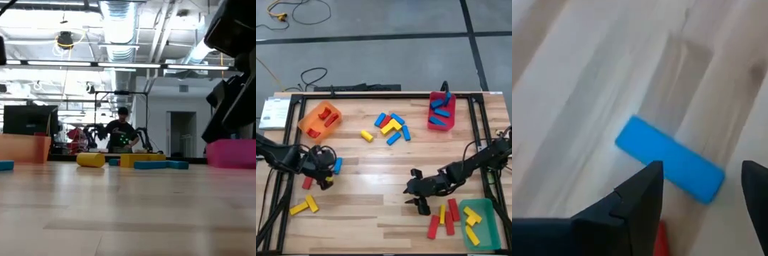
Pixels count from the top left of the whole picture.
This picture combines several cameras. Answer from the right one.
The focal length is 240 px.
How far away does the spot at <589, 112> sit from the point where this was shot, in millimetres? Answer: 189 mm.
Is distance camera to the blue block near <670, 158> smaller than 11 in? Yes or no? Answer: Yes.
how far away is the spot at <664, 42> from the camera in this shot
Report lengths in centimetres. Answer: 19.1 cm.
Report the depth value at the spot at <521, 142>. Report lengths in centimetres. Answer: 19.3 cm.
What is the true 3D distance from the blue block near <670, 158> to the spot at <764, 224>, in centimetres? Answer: 8.3 cm.
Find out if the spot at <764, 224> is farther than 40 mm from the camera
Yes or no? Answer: Yes.
